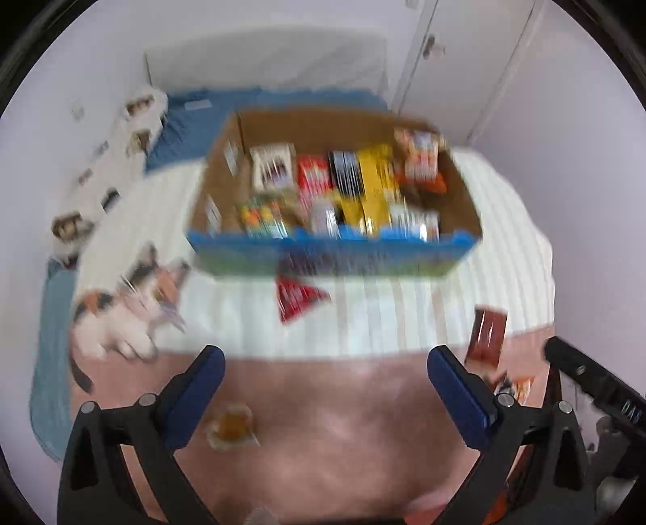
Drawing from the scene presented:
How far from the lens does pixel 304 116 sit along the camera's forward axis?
334mm

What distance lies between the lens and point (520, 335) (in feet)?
0.984

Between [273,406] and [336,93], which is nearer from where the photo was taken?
[273,406]

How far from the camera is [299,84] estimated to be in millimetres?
1191

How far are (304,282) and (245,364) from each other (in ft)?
0.412

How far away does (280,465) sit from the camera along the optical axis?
0.772 ft

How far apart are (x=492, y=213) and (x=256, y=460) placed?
0.544 metres

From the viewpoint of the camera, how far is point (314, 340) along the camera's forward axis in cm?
29.3

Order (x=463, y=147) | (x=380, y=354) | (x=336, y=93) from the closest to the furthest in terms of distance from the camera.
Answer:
(x=380, y=354) < (x=336, y=93) < (x=463, y=147)

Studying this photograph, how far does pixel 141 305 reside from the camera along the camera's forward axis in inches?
10.58

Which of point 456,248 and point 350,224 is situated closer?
point 456,248

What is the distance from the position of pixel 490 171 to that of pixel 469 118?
170.3 centimetres

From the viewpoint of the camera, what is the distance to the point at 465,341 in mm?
292

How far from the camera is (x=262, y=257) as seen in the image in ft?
0.834

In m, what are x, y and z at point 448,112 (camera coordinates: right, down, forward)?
(0.967, -1.264, 1.475)

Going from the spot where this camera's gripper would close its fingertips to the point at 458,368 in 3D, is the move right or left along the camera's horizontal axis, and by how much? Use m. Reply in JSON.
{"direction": "right", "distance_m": 0.053}

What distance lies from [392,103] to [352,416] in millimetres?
1863

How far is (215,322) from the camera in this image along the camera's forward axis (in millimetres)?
284

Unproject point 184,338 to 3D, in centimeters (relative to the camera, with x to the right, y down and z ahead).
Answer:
(-17.8, 8.2, 27.0)

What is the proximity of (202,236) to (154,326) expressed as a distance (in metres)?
0.158

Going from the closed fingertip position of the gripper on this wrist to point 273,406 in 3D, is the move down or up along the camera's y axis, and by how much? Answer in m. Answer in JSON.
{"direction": "down", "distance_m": 0.125}

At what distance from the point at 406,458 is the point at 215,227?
388 millimetres

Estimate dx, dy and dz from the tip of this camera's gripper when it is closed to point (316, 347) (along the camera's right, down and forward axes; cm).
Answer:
(-1.0, 5.5, 15.9)

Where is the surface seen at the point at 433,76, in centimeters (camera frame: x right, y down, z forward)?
(75.0, -136.7, 120.2)

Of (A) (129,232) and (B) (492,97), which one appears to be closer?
(A) (129,232)

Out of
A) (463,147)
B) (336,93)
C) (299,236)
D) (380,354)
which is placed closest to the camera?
(299,236)

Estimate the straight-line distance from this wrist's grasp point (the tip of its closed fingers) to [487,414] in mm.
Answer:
90
